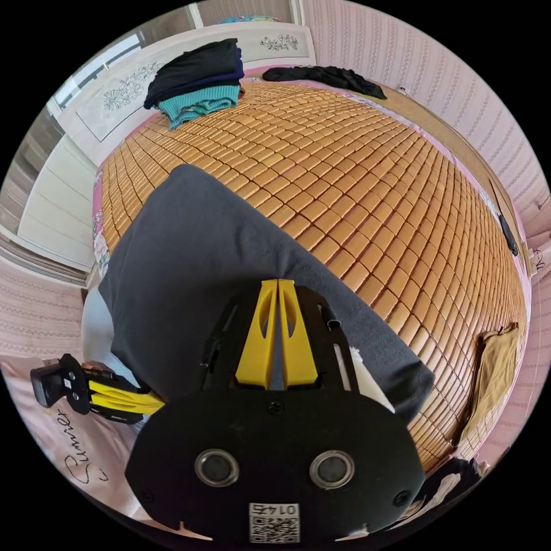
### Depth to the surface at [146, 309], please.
About 15.9cm.

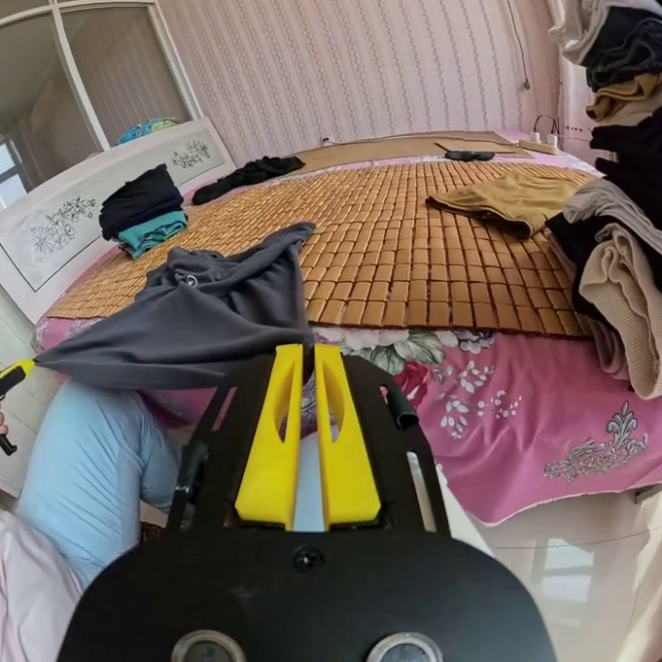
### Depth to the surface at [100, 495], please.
About 25.5cm.

